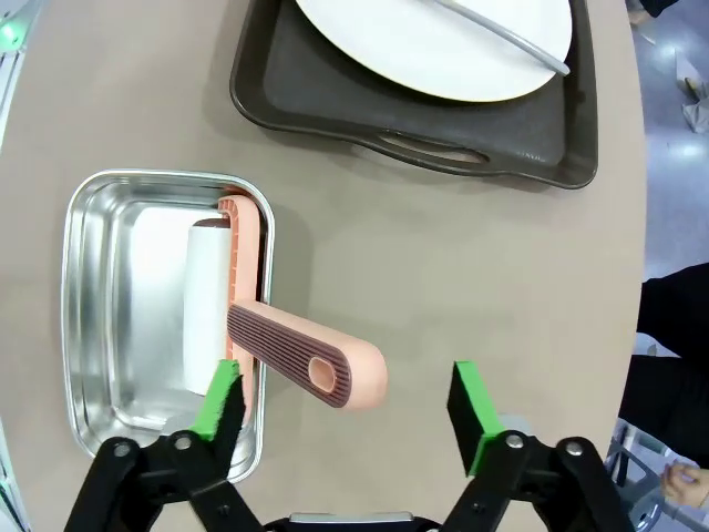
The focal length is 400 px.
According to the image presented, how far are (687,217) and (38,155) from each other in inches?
83.66

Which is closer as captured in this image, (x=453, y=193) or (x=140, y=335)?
(x=140, y=335)

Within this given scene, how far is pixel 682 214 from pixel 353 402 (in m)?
1.968

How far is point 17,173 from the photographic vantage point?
0.743 feet

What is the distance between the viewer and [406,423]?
0.292 meters

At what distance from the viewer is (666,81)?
134.9 centimetres

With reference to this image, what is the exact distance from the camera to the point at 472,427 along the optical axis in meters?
0.110

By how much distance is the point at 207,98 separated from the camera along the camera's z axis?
253 millimetres

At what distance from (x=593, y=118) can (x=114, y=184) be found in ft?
1.170

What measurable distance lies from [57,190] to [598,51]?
0.502m

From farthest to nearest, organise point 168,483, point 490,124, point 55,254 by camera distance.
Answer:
point 490,124
point 55,254
point 168,483

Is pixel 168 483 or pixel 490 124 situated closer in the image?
pixel 168 483

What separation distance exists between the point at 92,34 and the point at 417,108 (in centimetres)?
27.0

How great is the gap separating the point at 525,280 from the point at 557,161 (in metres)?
0.106

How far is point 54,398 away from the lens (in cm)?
24.1

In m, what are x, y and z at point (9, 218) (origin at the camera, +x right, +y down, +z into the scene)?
(-0.271, -0.044, 0.227)

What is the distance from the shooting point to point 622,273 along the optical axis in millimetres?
324

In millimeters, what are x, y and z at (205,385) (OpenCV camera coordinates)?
(-88, 64, 218)

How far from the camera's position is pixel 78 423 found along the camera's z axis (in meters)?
0.197

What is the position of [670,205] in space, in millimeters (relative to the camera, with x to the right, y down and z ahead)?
(1380, -306, 1362)

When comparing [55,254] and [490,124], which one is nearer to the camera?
[55,254]

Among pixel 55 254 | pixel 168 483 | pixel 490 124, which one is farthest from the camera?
pixel 490 124

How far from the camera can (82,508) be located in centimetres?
6.3
